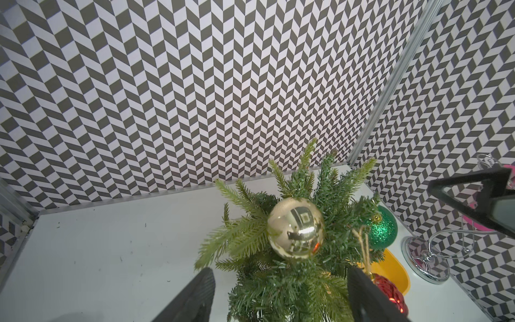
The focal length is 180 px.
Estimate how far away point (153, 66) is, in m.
0.416
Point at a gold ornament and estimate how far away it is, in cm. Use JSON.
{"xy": [295, 219], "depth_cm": 16.2}
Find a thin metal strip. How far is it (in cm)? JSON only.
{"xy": [397, 73], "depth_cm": 67.4}
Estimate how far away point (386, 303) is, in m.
0.067
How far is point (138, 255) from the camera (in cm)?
47.0
